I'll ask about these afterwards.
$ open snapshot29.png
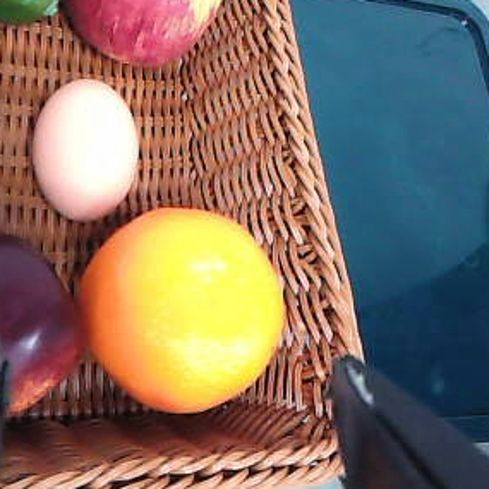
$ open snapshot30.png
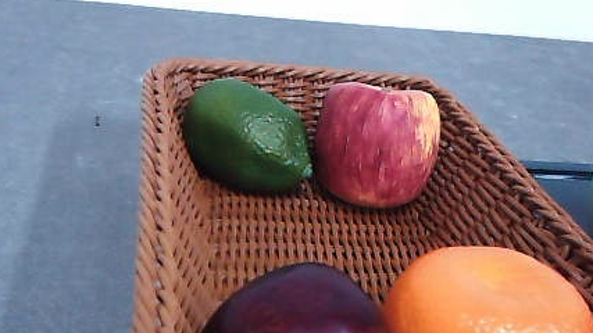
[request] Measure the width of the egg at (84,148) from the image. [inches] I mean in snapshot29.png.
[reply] Around 1.7 in
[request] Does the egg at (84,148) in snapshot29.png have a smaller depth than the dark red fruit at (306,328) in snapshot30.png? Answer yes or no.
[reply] No
